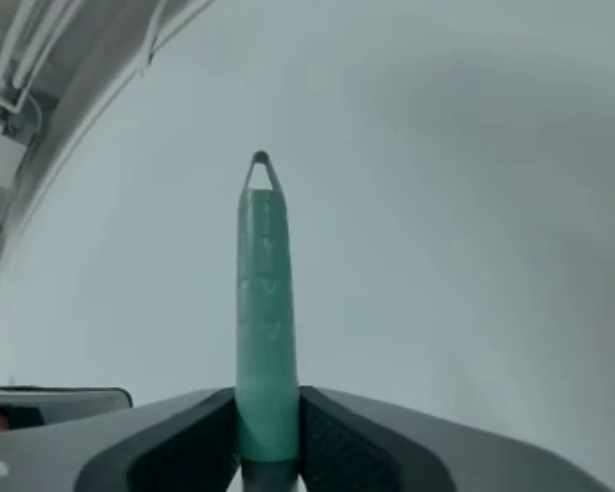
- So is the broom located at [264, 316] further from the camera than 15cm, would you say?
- Nope
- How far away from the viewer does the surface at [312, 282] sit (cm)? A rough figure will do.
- Approximately 21cm
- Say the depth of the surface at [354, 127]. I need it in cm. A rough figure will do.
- Approximately 23cm
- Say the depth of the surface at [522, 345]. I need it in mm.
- Approximately 134mm
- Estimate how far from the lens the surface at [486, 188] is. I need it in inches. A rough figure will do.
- Approximately 7in
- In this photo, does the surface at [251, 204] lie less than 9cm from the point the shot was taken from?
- Nope
